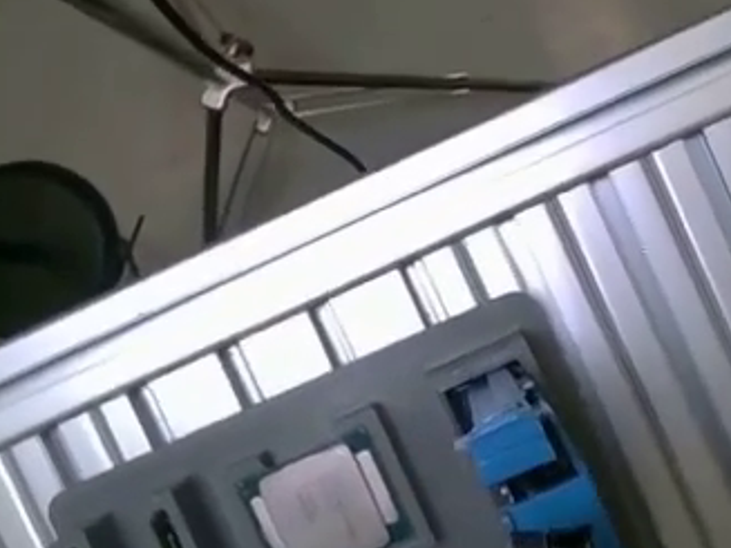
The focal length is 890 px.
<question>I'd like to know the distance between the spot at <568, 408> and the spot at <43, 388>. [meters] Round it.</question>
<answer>0.21 m</answer>
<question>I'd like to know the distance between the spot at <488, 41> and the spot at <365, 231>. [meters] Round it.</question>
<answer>0.89 m</answer>
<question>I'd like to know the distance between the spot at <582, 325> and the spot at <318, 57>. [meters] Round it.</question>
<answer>0.93 m</answer>
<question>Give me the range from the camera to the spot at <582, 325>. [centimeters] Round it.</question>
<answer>34 cm</answer>
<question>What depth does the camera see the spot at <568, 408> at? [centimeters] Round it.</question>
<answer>34 cm</answer>
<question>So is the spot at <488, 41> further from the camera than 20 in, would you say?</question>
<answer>yes</answer>
